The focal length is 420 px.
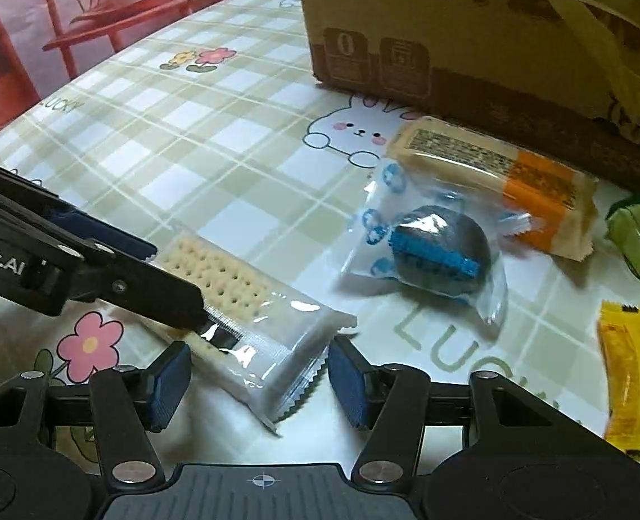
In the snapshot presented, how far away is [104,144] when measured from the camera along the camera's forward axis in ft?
1.014

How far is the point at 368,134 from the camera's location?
27.5 centimetres

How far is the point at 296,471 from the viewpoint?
6.1 cm

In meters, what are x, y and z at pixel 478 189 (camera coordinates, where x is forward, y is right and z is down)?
(0.203, 0.081, -0.035)

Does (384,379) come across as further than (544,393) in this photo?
No

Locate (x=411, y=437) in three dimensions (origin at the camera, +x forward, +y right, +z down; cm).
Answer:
(7.0, 1.7, 3.2)

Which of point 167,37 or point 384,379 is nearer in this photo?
point 384,379

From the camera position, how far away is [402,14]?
0.758 feet

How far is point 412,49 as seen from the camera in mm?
248

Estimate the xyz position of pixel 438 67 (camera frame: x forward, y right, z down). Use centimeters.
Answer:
(24.8, 8.0, -12.4)

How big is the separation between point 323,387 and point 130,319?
0.345 ft

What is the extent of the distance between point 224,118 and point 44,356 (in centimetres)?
21.4

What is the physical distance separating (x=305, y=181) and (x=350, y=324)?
104 mm

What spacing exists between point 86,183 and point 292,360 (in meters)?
0.224

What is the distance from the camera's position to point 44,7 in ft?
2.217

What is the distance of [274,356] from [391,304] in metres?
0.064

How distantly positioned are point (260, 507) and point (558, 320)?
0.176 metres

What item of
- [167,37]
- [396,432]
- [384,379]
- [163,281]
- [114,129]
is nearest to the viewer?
[396,432]

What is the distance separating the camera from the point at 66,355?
189mm

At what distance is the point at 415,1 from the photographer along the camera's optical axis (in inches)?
8.60

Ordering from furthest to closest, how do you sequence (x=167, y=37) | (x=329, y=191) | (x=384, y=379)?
(x=167, y=37), (x=329, y=191), (x=384, y=379)

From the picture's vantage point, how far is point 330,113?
296 millimetres
